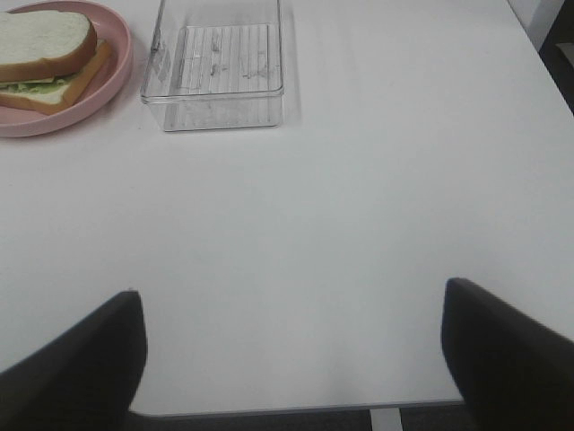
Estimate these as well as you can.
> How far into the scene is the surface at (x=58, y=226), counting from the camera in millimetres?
385 millimeters
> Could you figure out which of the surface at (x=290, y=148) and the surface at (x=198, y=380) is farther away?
the surface at (x=290, y=148)
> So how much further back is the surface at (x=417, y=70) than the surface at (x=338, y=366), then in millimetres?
162 millimeters
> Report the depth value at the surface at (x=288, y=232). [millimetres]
373 millimeters
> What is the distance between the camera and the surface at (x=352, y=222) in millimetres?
376 millimeters
